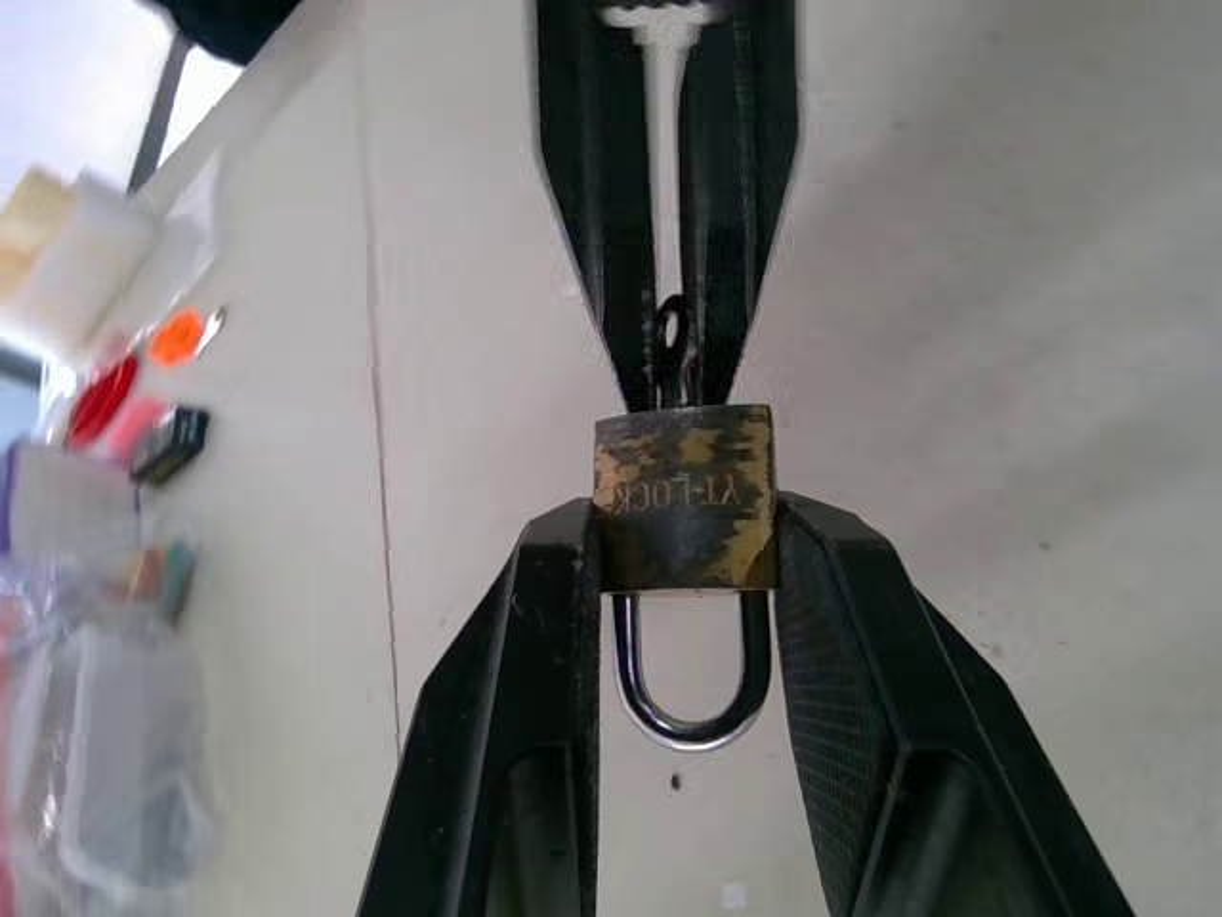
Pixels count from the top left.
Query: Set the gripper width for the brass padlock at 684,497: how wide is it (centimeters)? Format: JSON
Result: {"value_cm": 2}
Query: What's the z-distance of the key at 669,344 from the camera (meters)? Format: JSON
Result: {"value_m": 0.11}
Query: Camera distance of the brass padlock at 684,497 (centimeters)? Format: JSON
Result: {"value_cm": 9}
